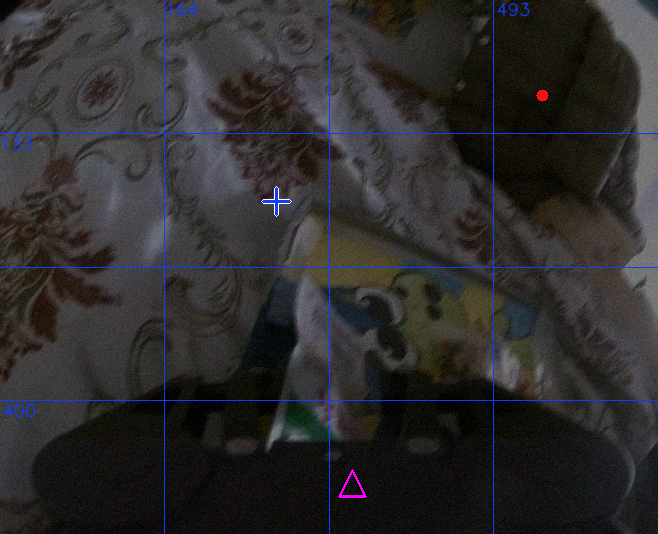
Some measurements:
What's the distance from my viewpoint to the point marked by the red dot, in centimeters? 43.1 centimetres
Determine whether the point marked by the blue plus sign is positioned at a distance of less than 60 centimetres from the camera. yes
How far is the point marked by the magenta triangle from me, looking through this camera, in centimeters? 4.9 centimetres
